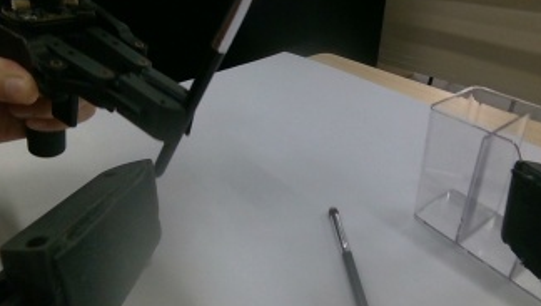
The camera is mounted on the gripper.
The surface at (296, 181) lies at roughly 348 millimeters from the camera.
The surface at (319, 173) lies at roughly 356 millimeters from the camera.
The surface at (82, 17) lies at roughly 223 millimeters from the camera.
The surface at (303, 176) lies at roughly 354 millimeters from the camera.
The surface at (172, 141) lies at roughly 195 millimeters from the camera.
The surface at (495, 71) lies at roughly 1376 millimeters from the camera.
